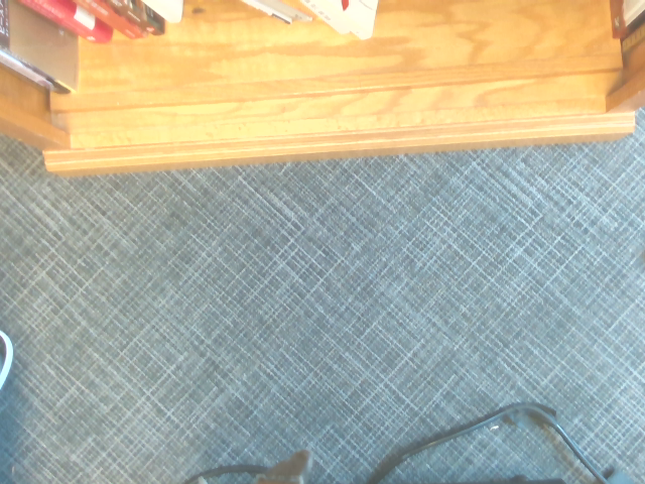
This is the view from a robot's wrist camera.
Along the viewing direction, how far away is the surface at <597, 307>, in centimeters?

42.5cm

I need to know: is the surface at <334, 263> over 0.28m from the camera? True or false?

true

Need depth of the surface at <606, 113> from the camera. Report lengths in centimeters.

39.0cm

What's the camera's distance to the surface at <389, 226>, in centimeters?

43.1cm

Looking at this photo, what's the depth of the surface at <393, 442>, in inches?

16.6in

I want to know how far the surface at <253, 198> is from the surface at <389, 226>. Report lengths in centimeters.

9.9cm

